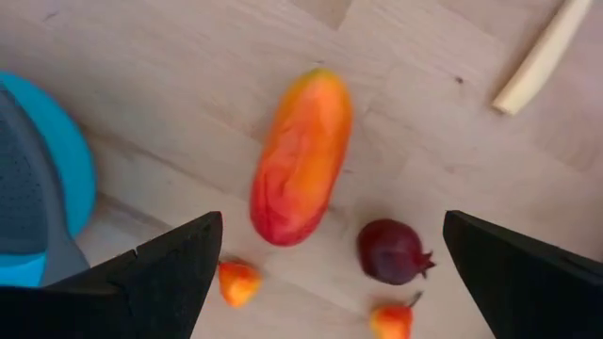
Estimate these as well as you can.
From the camera, how far is the long orange-red fruit @ (301,154)?
1) 175 mm 2) 283 mm
Answer: 1
Can you measure the long orange-red fruit @ (301,154) to the dark red fruit @ (392,251)?
1) 94 mm 2) 36 mm 3) 58 mm
Answer: 1
Hey, how wide's the dark red fruit @ (392,251)?
1) 44 mm 2) 29 mm
Answer: 1
